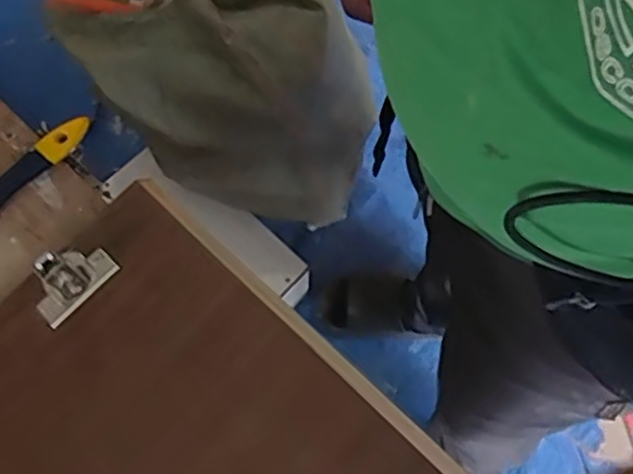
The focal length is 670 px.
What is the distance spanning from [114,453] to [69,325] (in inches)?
3.75

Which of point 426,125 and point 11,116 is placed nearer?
point 426,125

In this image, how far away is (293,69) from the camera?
0.814m

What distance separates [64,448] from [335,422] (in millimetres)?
181

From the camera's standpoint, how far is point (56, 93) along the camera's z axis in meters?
1.343

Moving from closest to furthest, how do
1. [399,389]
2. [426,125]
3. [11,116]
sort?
[426,125] < [11,116] < [399,389]

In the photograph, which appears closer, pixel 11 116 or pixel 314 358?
pixel 314 358

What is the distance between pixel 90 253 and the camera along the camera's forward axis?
1.652 feet

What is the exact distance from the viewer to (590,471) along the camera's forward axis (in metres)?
1.195

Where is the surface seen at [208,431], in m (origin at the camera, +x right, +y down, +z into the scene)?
(-0.073, 0.129, 0.467)

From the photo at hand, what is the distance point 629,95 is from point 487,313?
0.370 m

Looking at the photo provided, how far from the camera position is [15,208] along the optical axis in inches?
21.13

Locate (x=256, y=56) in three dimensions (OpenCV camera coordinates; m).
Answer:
(-0.074, -0.223, 0.799)

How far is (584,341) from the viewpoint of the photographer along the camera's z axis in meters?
0.499

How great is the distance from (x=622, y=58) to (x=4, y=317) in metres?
0.443

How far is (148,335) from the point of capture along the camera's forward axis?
0.487 m

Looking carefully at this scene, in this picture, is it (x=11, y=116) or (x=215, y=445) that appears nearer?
(x=215, y=445)

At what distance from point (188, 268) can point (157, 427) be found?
0.111 m

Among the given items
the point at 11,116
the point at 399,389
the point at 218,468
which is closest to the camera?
the point at 218,468

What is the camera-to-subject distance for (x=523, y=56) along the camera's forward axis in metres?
0.264

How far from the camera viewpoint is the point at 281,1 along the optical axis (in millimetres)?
795

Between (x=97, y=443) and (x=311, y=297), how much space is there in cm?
80.7

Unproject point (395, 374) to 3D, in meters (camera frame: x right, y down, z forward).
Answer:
(0.143, 0.246, 1.267)
